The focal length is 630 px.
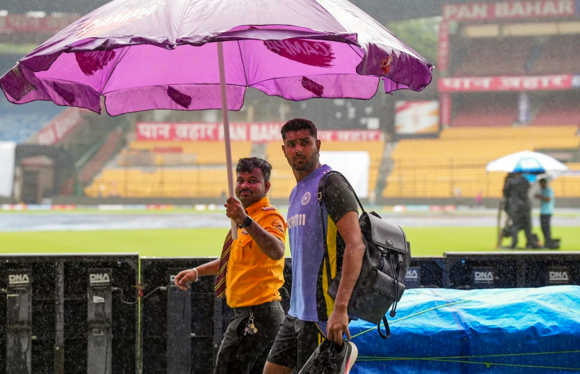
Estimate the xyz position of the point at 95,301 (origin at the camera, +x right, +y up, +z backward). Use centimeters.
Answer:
(-154, -91, -502)

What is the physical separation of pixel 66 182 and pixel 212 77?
34508 millimetres

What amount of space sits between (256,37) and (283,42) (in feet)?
3.32

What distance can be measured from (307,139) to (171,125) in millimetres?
37330

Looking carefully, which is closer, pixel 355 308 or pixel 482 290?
pixel 355 308

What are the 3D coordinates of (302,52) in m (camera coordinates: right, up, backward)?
(0.07, 0.74, -3.47)

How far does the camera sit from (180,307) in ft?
16.6

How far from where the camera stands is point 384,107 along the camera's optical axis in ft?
130

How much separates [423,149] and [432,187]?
11.4 ft

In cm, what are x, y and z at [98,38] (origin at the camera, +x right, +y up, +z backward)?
(-74, 58, -245)

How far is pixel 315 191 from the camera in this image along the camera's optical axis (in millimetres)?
2789

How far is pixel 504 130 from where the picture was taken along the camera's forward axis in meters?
39.2

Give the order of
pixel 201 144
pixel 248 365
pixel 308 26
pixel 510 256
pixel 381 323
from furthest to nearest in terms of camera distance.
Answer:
pixel 201 144, pixel 510 256, pixel 381 323, pixel 248 365, pixel 308 26

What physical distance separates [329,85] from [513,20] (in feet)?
129

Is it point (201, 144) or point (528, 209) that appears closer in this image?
point (528, 209)

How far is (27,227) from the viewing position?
2867 centimetres

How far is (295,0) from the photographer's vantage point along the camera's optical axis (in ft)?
8.89

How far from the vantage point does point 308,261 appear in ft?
9.07

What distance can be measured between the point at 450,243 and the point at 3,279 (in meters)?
19.6

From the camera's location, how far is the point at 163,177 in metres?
36.7

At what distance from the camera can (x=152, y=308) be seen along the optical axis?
513 centimetres

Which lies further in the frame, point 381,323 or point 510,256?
point 510,256

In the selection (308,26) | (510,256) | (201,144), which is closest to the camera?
(308,26)
